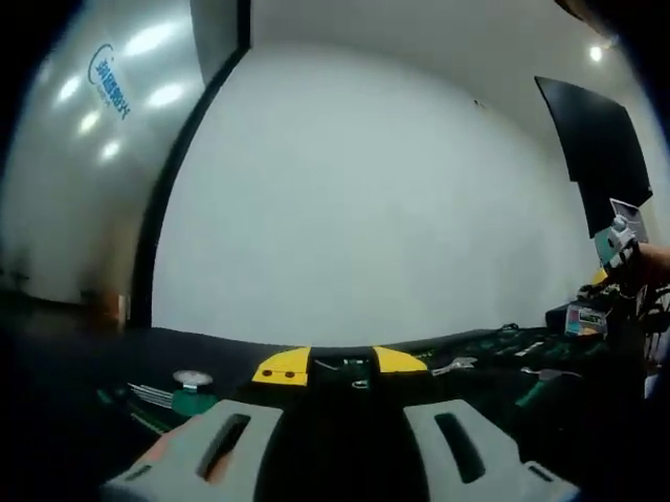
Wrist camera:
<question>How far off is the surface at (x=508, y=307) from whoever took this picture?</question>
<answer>80.6 cm</answer>
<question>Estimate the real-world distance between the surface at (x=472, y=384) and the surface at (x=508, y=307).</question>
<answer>91.6 cm</answer>
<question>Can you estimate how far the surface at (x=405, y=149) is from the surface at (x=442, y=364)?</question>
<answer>81.5 cm</answer>
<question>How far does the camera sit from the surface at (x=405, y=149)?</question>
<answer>82.3 cm</answer>
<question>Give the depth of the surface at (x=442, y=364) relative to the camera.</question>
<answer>27.4 cm</answer>
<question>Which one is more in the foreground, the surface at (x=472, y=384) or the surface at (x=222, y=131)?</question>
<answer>the surface at (x=472, y=384)</answer>
